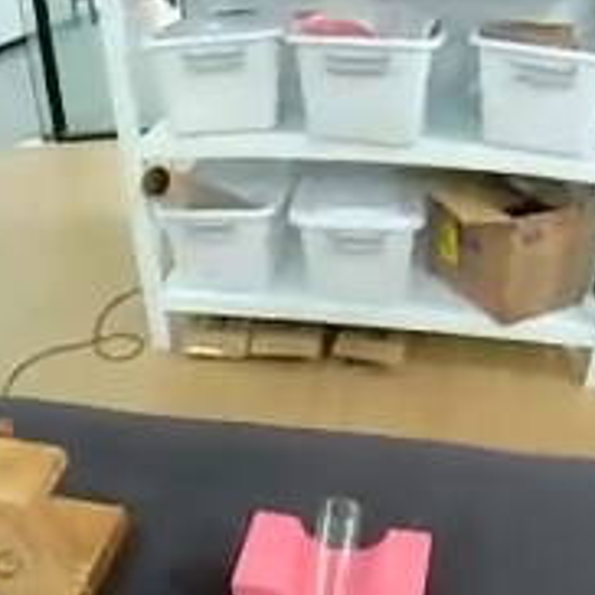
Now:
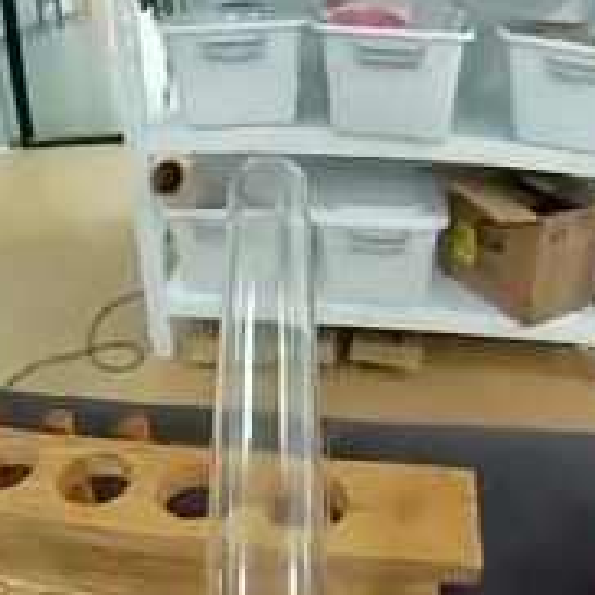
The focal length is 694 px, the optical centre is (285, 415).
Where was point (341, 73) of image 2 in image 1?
[313, 82]
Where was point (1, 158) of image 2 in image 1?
[34, 151]
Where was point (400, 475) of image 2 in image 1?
[13, 450]
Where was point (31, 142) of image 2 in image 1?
[63, 135]
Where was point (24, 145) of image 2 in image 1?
[57, 138]
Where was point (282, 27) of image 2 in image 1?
[259, 38]
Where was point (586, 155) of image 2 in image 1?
[558, 157]
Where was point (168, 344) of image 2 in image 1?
[165, 337]
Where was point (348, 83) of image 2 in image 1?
[320, 91]
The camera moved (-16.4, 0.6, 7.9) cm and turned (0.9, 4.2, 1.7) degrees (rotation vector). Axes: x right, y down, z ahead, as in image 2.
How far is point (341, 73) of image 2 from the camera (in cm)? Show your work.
In image 1: (313, 82)
Lens distortion: too large to triangulate
Depth by eye ~ 119.4 cm
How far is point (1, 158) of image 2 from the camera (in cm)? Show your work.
In image 1: (34, 151)
Lens distortion: too large to triangulate
Depth by eye ~ 315.2 cm
